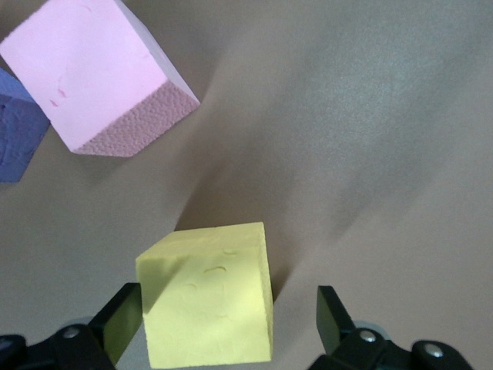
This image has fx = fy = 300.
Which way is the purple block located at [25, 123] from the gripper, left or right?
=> Aligning the TCP with the purple block located at [25, 123] requires a shift to the left.
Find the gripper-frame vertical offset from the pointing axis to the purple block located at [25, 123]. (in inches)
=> For the arm to point straight at the purple block located at [25, 123], its up/down shift in gripper coordinates is 4.0 inches up.
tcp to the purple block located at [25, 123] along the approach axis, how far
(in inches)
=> The forward offset of the purple block located at [25, 123] from the gripper's fingertips along the gripper's pointing direction is 1.3 inches.
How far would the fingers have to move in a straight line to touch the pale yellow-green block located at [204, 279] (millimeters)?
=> Straight-line range from the fingertips to the pale yellow-green block located at [204, 279]: 29 millimeters.
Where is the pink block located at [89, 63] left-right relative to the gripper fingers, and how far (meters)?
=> The TCP must translate sideways to align with the pink block located at [89, 63], by 0.065 meters to the left.
